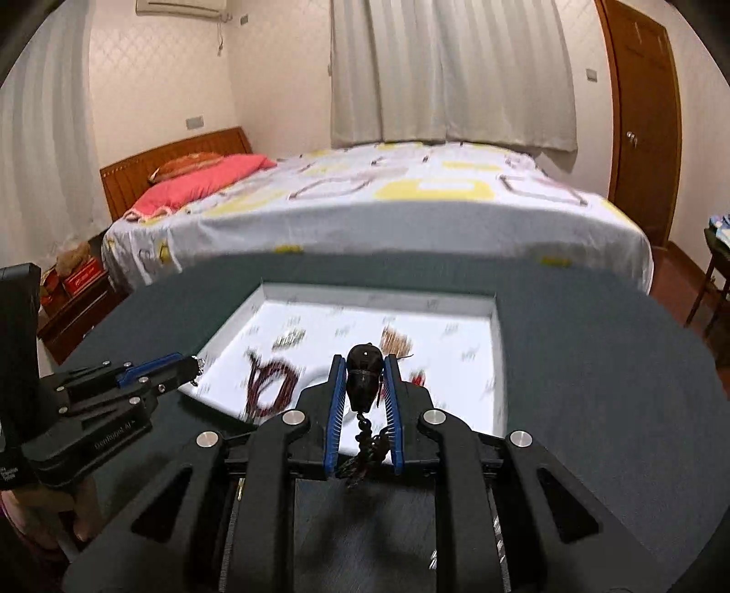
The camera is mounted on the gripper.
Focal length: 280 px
camera to the spot at (228, 363) distance pls
In millimeters, please. Answer in a sentence. That's 309 mm.
How far is the spot at (495, 289) to the spot at (597, 392)? In millimeters, please. Tell me briefly. Roughly 219 mm in a straight line.
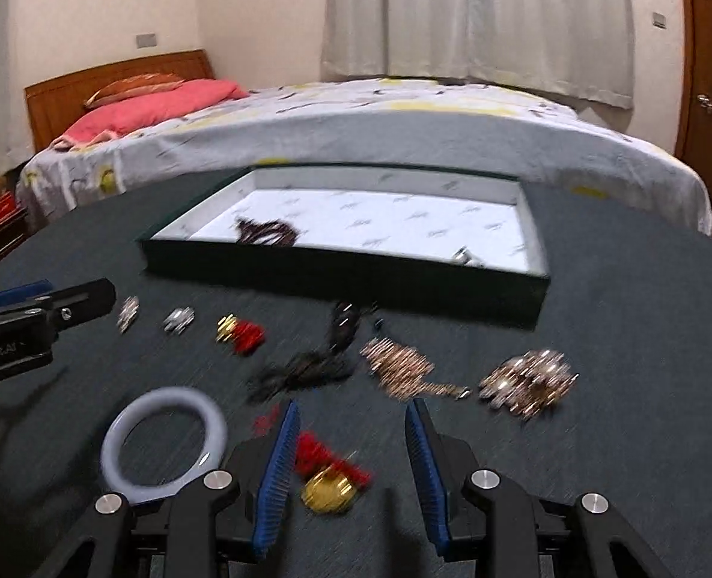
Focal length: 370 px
camera to the spot at (516, 226) distance pls
In millimeters, please. Answer in a sentence. That's 330 mm.
How far is the spot at (105, 219) to the spot at (389, 64)? In millimeters, please. Tell me briefly. Roughly 1715 mm in a straight line.
